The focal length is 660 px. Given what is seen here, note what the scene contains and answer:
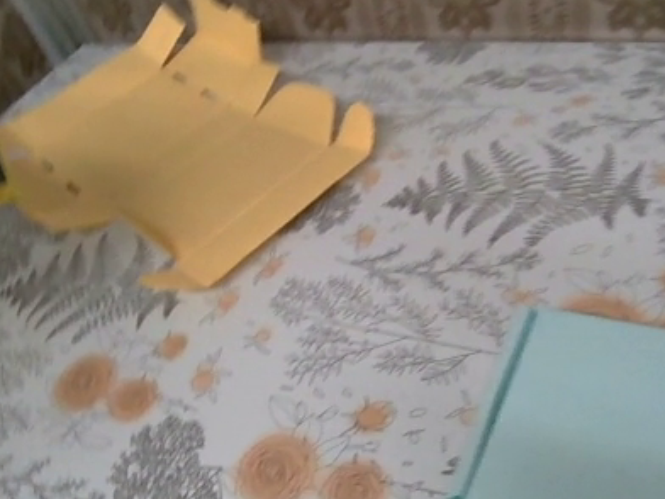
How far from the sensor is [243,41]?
0.595 metres

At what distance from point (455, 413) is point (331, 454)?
0.207ft

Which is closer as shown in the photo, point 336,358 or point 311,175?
point 336,358

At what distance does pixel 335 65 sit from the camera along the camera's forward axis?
58.9 centimetres

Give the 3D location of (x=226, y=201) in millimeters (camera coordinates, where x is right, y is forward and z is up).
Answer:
(-76, 482, 34)

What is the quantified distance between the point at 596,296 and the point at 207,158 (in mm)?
318

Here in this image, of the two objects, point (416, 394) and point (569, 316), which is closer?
point (569, 316)

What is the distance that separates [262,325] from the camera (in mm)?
390

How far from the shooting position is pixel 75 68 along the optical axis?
0.744 meters

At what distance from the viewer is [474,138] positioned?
0.463 m

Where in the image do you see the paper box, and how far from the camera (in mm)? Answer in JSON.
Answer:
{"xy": [189, 156], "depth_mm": 544}

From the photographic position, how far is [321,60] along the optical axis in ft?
1.981

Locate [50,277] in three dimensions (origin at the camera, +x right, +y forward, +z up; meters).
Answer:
(-0.204, 0.480, -0.021)

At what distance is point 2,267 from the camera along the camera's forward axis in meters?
0.505

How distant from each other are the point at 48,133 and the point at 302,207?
28.9 centimetres

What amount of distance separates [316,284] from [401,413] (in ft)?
0.360

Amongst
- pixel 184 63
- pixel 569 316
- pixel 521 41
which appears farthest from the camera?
pixel 184 63

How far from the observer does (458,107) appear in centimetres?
49.5
